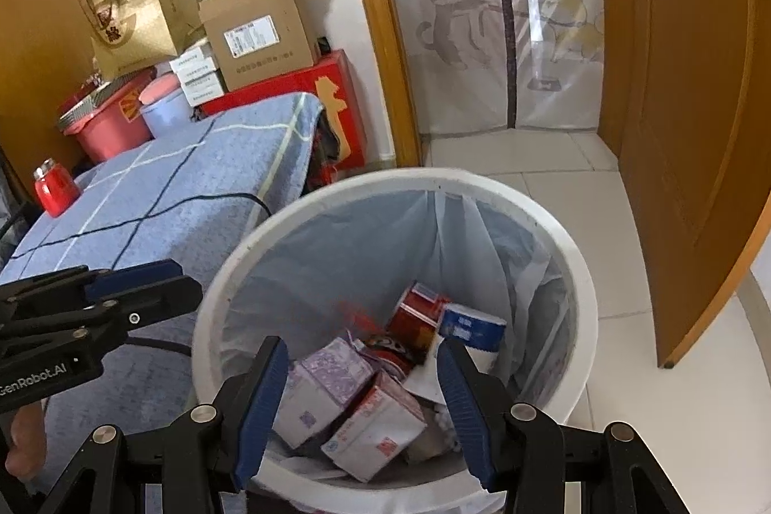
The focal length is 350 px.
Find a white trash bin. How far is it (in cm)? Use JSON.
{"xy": [357, 240], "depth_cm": 29.6}
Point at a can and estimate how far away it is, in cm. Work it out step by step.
Pixel: (418, 313)
Edges: (404, 344), (430, 288)
Span in the image = √((430 − 404)² + (344 − 288)²) = 62 px
True span ≈ 4.9 cm
Depth = focal length × true span ÷ span in the image = 350 × 4.9 ÷ 62 = 27.7 cm
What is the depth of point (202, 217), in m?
0.298
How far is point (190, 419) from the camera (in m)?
0.071
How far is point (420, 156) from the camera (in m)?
1.136
